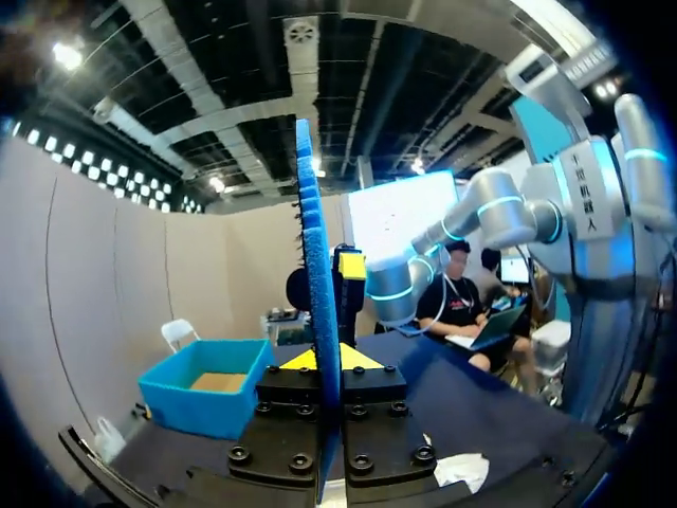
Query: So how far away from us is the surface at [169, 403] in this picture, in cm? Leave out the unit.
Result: 32.4
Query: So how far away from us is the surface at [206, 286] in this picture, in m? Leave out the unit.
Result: 2.317
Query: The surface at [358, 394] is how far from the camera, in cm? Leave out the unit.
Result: 7.1
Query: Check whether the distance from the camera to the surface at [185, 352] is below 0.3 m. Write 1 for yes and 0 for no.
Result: 0
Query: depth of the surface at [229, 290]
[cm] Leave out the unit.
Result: 255.2
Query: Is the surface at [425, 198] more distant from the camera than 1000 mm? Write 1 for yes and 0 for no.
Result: 1
